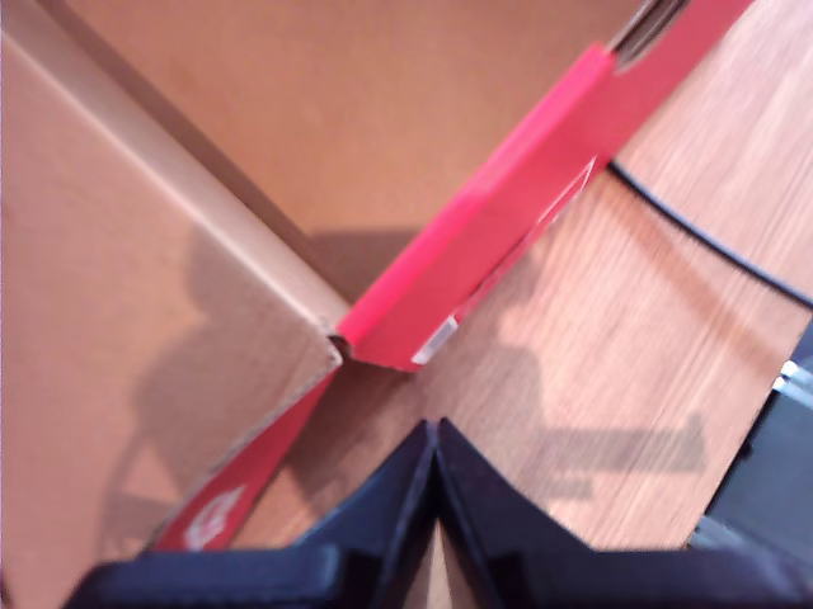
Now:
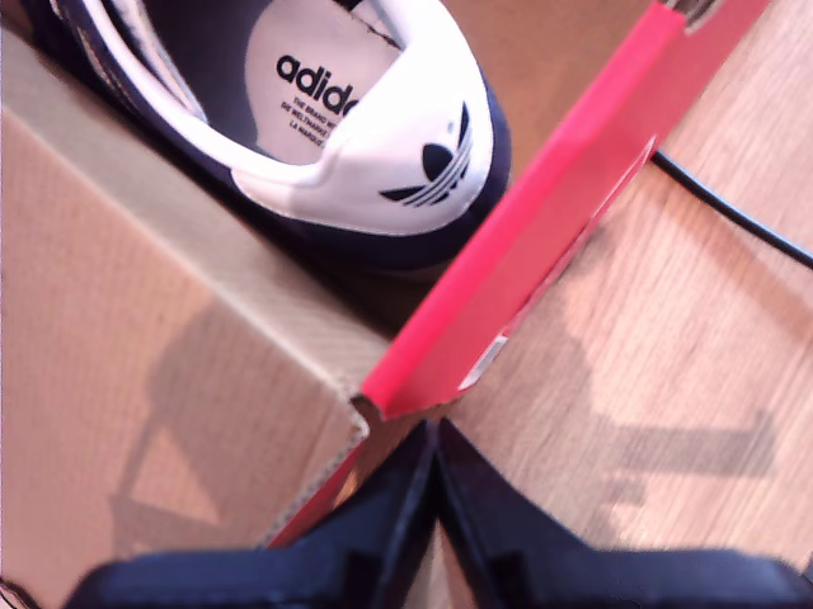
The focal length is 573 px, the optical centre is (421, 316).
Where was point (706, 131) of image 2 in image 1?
[634, 142]
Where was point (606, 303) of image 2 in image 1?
[544, 285]
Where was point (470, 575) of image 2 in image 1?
on the gripper
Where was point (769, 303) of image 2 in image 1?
[679, 291]
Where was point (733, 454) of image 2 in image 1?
[645, 419]
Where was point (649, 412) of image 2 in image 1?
[576, 381]
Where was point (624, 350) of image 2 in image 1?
[557, 326]
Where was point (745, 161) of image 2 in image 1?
[665, 169]
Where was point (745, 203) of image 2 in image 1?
[663, 205]
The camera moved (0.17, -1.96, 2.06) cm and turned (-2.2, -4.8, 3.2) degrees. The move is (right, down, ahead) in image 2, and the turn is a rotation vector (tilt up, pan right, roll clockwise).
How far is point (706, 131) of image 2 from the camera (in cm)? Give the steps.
Same point in image 1: (634, 142)
Lens distortion: small
Without the rotation = (634, 142) rotated by (2.2, 4.8, -3.2) degrees = (682, 97)
Disparity in y = 97 - 131 = -34 px
Pixels from centre = 97 - 316 = -219 px
Depth = (focal length * move down - pixels from centre * move ahead) / disparity = (573 * (-1.96) - (-219) * 2.06) / (-34) = (-1123.08 - (-451.14)) / (-34) = -671.94 / (-34) = 19.8 cm
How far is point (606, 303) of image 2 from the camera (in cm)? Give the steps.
Same point in image 1: (544, 285)
Lens distortion: small
Without the rotation = (544, 285) rotated by (2.2, 4.8, -3.2) degrees = (593, 254)
Disparity in y = 254 - 303 = -49 px
Pixels from centre = 254 - 316 = -62 px
Depth = (focal length * move down - pixels from centre * move ahead) / disparity = (573 * (-1.96) - (-62) * 2.06) / (-49) = (-1123.08 - (-127.72)) / (-49) = -995.36 / (-49) = 20.3 cm
